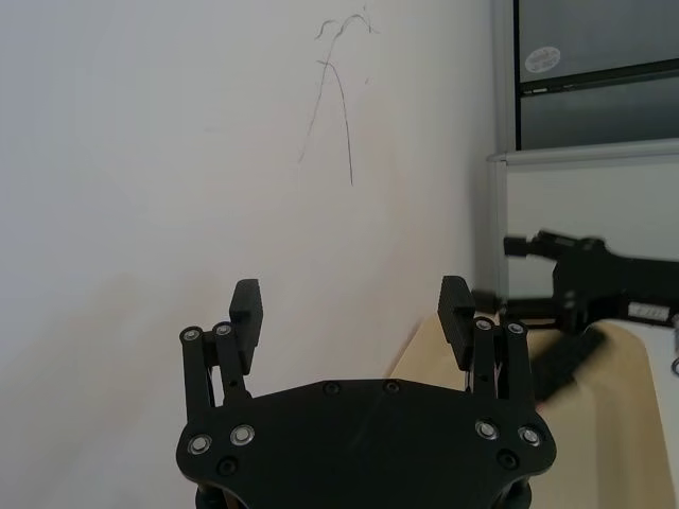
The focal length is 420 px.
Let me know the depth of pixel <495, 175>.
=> The distance from the camera to pixel <495, 175> is 41.5 inches.
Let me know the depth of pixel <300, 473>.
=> The distance from the camera to pixel <300, 473> is 4.3 inches.
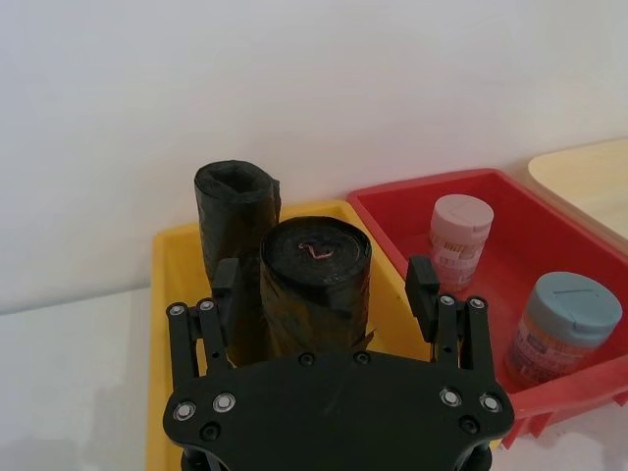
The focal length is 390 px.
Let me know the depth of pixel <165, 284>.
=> The distance from the camera to pixel <165, 284> is 12.0 inches.
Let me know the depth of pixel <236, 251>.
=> The distance from the camera to pixel <236, 251> is 9.1 inches.
